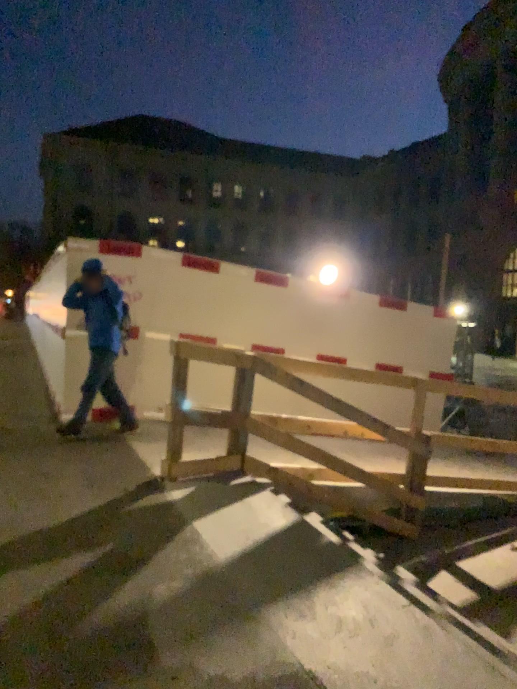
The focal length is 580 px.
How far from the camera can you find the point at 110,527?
3482 mm

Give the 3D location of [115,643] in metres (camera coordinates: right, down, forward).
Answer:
(-0.57, 1.23, 2.32)

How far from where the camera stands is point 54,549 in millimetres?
3176

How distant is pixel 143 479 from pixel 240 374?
3.63ft

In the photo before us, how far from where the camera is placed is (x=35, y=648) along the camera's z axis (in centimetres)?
227

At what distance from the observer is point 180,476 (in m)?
4.49

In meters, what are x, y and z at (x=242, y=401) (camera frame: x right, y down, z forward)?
(-0.12, 0.53, 4.75)

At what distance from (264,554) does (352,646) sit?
2.95ft

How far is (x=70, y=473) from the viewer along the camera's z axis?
14.9 ft

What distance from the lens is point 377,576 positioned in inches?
119

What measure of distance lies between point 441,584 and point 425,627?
7.04 ft

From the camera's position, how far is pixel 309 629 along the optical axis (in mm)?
2424

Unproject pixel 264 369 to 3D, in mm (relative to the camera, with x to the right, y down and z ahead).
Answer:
(52, 257, 4688)

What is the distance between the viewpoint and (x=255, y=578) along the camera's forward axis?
287 centimetres

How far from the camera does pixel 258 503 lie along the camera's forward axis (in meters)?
3.93
